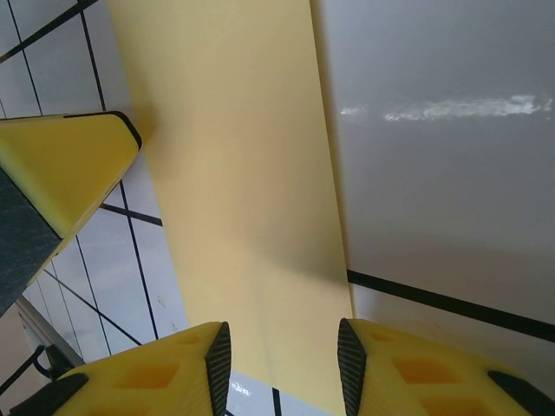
> What offset, measured in the gripper's frame, separates the fingertips from the sheet at (234, 156), in cm?
1.7 left / 3.7 up / 4.4 forward
